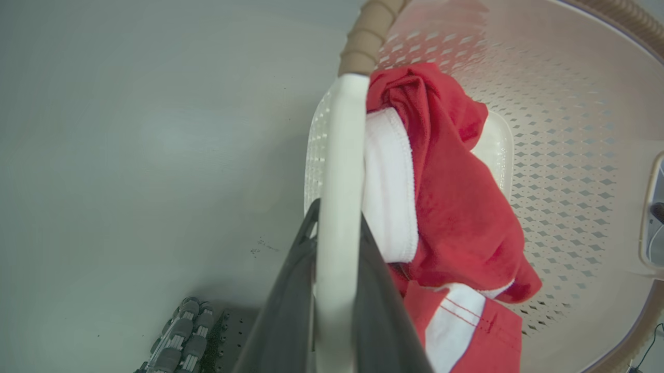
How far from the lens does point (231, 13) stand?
312 mm

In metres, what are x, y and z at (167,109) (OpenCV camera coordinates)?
(-0.204, -0.108, 0.303)

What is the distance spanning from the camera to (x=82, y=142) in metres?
0.27

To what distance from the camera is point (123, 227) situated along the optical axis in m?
0.31

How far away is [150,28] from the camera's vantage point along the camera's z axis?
283 millimetres

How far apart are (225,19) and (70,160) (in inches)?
9.86

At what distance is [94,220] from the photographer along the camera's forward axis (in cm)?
29.9

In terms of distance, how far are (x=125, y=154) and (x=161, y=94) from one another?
8.4 centimetres

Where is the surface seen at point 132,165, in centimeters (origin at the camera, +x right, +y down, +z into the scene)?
(-24.3, -3.9, 29.6)

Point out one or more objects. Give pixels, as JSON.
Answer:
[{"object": "red garment", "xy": [456, 207]}]

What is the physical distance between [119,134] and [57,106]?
0.07 meters

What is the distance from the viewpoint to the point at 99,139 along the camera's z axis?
0.28m

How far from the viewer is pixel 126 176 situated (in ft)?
0.97

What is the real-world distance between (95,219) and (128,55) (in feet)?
0.67

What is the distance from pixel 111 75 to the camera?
0.908 feet
